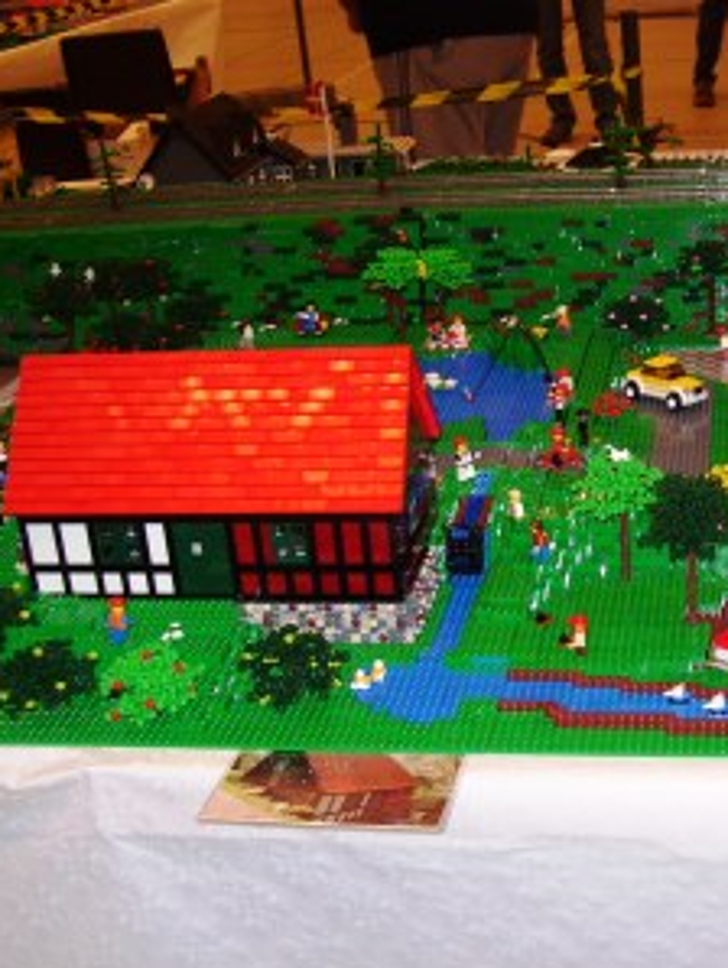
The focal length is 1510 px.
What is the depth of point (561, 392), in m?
1.69
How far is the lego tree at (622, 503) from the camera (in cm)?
137.8
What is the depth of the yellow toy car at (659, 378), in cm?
181.7
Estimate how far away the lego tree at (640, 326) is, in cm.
187.9
